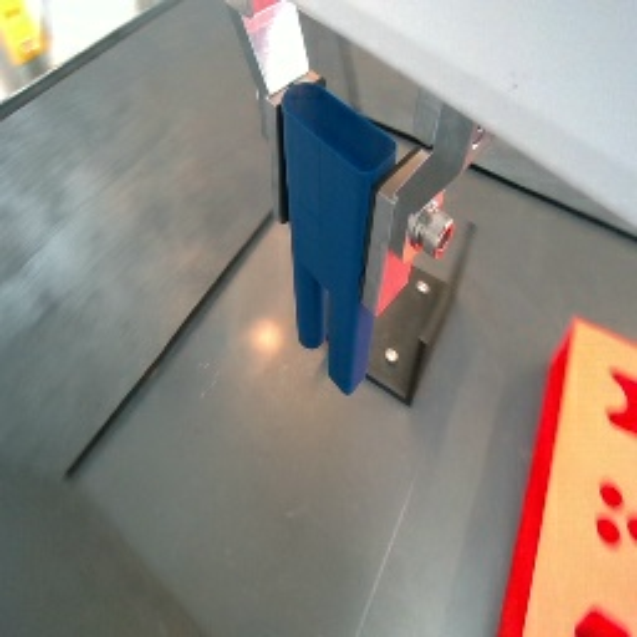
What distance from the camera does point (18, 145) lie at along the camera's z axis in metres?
0.33

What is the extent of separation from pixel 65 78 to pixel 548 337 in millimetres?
501

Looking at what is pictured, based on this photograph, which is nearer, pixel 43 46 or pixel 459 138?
pixel 459 138

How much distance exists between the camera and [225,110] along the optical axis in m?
0.45

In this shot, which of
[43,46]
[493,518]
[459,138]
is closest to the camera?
[459,138]

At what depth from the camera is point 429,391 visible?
1.189 feet

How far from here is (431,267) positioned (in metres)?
0.43

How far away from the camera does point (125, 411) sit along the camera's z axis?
362 mm

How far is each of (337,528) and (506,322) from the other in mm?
235

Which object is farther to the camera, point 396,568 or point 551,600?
point 396,568

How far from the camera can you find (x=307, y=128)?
0.12 meters

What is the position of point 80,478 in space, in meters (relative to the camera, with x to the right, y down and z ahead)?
(-0.198, 0.102, 0.332)

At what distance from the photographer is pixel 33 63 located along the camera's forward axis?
14.81 inches

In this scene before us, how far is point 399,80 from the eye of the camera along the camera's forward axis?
0.55 metres

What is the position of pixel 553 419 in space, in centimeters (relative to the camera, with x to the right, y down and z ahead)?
(19.4, 5.9, 30.9)

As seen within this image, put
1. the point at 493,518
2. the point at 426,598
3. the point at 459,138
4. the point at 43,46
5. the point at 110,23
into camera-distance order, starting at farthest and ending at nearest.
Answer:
the point at 110,23
the point at 43,46
the point at 493,518
the point at 426,598
the point at 459,138

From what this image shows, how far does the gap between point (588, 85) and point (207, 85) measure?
1.483 ft

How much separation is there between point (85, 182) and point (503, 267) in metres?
0.43

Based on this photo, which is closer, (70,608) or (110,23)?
(70,608)

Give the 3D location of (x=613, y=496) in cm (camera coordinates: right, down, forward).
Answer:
(20.7, 9.0, 26.5)

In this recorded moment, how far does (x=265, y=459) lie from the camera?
13.27 inches

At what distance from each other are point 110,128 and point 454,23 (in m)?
0.39

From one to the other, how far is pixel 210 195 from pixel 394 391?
0.826 ft
